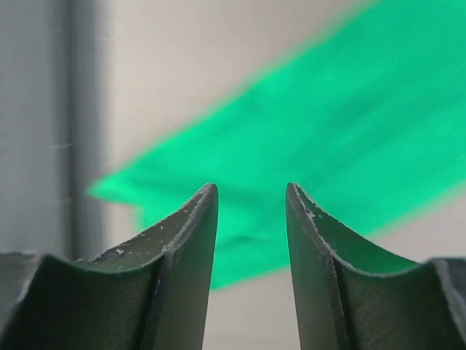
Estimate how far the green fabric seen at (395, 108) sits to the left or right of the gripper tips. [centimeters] 12.4 centimeters to the right
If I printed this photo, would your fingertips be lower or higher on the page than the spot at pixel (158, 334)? higher
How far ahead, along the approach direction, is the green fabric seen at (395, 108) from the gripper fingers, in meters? about 0.134 meters
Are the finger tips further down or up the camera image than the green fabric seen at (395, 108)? down
